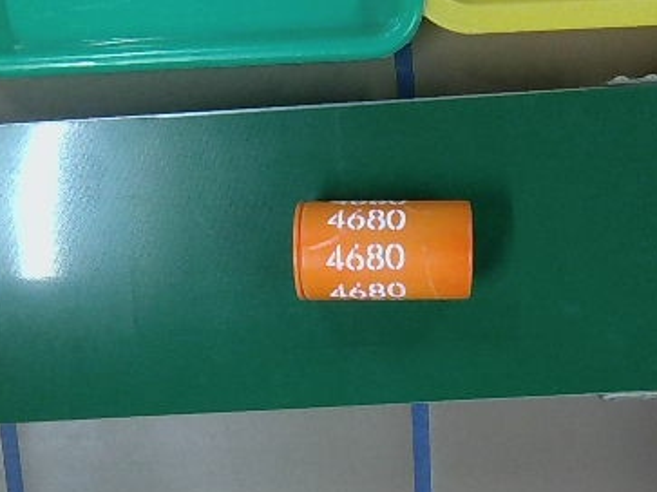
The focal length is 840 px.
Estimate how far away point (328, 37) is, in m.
0.454
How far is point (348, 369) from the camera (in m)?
0.423
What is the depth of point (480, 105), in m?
0.404
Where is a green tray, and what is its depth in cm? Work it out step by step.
Position in the image: (656, 221)
Edge pixels: (311, 108), (325, 404)
Size in the image = sqrt((325 - 311)**2 + (404 - 108)**2) = 296 px
True size ~ 14.6 cm
Depth = focal length * true size / size in the image = 840 * 14.6 / 296 = 41.4 cm
